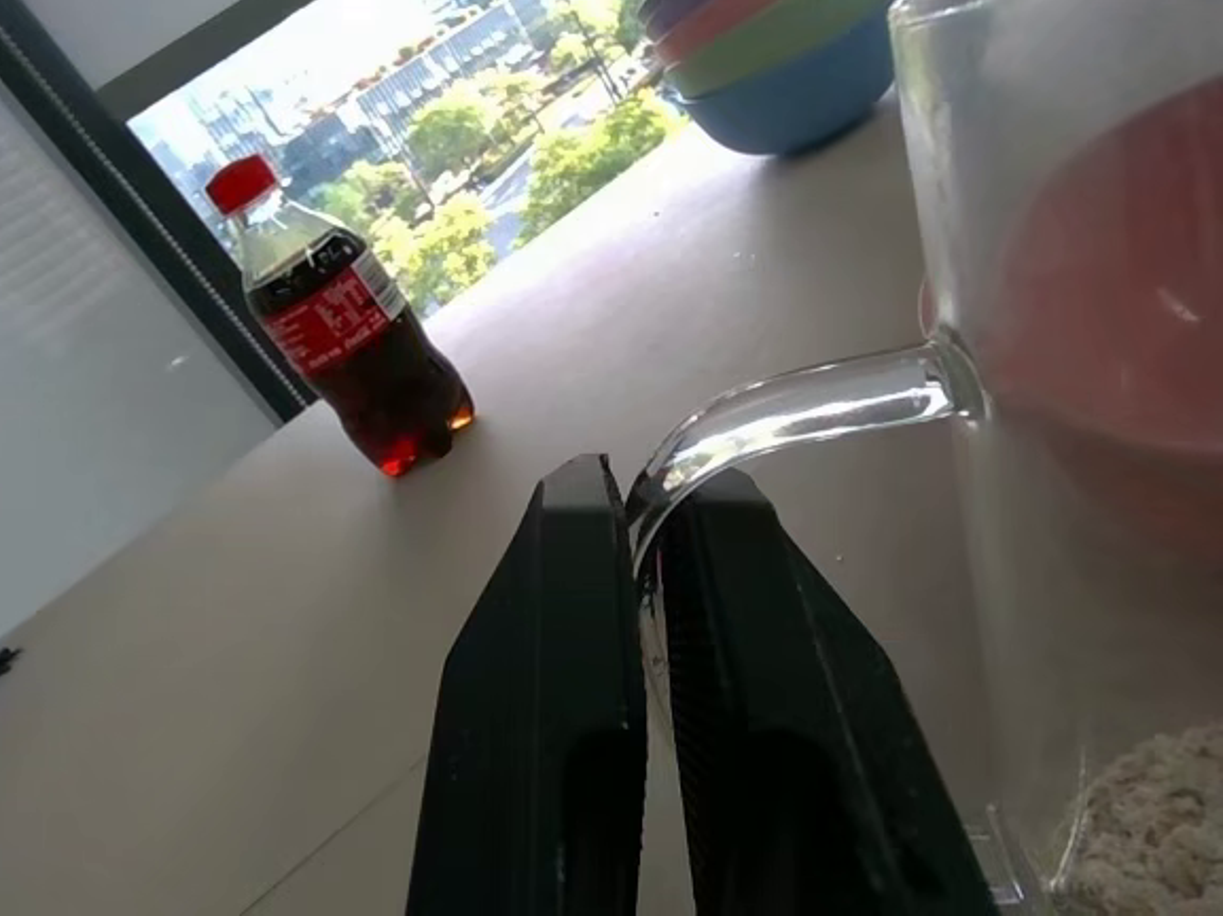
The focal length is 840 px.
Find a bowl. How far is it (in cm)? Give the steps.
Position in the image: (834, 3)
Edges: (776, 4), (804, 52)
Apparent span = sqrt((804 - 776)^2 + (52 - 4)^2) = 56 px
Actual span: about 2.6 cm
Distance = focal length * actual span / apparent span = 840 * 2.6 / 56 = 39.0 cm
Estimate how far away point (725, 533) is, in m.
0.075
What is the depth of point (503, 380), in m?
0.430
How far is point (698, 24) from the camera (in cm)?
41.4
